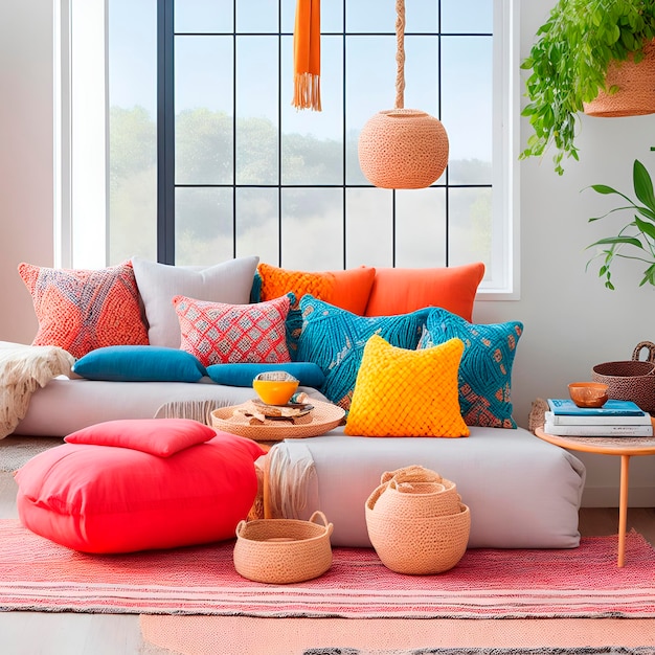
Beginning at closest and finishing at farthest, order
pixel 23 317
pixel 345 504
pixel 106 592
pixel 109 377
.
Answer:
pixel 106 592, pixel 345 504, pixel 109 377, pixel 23 317

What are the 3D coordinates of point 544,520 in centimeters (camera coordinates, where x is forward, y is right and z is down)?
(280, 69, 61)

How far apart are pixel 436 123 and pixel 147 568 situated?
2.02 m

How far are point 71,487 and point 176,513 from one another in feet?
1.01

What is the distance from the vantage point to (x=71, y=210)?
4.20m

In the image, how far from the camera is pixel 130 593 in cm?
233

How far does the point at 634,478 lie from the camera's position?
3.92 meters

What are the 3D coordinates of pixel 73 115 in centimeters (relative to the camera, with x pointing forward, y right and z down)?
(421, -121, -101)

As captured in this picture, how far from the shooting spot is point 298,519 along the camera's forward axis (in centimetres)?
276

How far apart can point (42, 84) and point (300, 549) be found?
2.71 m

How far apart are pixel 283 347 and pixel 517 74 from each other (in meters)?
1.66

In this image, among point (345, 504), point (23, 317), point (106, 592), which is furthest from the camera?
point (23, 317)

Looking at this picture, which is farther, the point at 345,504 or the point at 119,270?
the point at 119,270

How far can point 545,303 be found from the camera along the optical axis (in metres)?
3.99

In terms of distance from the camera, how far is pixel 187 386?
10.8 feet

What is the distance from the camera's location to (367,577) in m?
2.54

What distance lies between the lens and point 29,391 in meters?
3.19

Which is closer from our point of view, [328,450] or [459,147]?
[328,450]

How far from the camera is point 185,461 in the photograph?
2635 mm

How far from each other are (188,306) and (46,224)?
3.30 feet

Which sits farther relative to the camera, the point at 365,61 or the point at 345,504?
the point at 365,61

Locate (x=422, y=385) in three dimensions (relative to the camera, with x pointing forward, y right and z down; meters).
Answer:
(3.01, 0.32, 0.20)

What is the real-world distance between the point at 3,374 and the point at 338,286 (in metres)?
1.40
